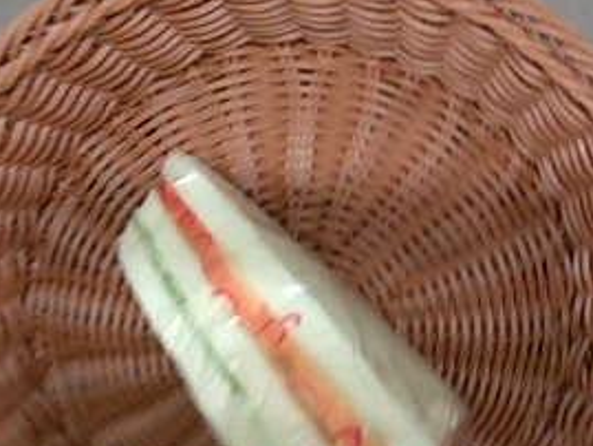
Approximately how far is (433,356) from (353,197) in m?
0.073

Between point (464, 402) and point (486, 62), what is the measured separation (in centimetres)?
13.8

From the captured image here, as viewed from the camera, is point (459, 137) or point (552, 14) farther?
point (459, 137)

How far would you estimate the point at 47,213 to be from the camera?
1.124ft

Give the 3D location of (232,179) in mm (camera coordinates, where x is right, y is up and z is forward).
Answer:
(-24, 16, 329)

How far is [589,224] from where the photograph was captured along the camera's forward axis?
312 mm

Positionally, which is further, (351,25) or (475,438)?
(475,438)

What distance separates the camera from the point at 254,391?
0.842ft

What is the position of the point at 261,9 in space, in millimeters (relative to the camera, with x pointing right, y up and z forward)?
(-11, 72, 298)

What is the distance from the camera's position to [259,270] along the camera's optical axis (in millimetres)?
272

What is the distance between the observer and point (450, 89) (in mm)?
321

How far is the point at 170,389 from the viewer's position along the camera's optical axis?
0.346m

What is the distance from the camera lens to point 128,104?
0.334 metres

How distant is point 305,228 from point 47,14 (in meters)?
0.118

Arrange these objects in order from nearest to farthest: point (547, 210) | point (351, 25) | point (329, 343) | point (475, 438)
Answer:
point (329, 343), point (351, 25), point (547, 210), point (475, 438)

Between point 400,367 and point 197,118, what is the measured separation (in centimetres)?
12.8

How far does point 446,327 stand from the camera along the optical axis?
339mm

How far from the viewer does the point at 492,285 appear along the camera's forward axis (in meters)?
0.335

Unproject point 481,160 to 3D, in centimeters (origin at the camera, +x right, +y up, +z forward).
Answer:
(7.1, 2.4, 32.4)

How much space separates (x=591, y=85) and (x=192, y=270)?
0.144m

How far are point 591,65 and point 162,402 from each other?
209 mm

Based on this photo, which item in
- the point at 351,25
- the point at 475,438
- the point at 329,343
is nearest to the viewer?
the point at 329,343
